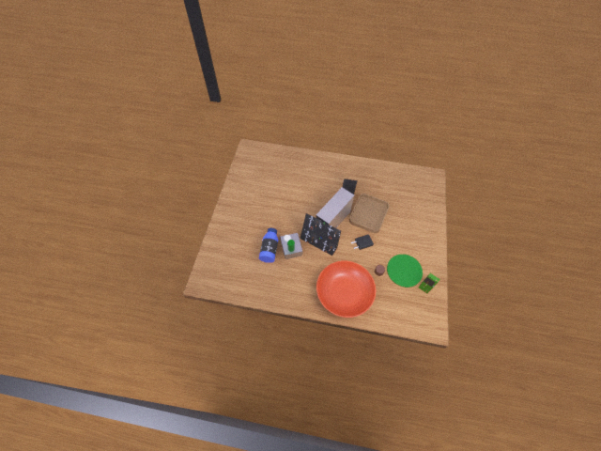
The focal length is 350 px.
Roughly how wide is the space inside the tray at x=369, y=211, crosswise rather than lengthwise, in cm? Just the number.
9.5

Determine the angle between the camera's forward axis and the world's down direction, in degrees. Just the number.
30

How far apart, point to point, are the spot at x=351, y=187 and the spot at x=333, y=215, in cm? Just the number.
16.2

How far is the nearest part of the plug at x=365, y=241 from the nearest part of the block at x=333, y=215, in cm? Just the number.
6.6

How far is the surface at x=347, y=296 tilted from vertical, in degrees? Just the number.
90

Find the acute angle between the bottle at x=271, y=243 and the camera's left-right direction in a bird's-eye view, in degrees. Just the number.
82

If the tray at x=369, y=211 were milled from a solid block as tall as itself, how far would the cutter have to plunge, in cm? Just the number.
1.3

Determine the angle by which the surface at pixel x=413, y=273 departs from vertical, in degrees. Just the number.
90

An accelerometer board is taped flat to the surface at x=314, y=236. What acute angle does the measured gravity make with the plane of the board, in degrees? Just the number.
17

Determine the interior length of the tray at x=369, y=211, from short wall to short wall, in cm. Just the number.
11.3

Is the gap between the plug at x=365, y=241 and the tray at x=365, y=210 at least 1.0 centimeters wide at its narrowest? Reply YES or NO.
YES

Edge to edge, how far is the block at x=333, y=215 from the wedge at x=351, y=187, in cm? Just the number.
4.3

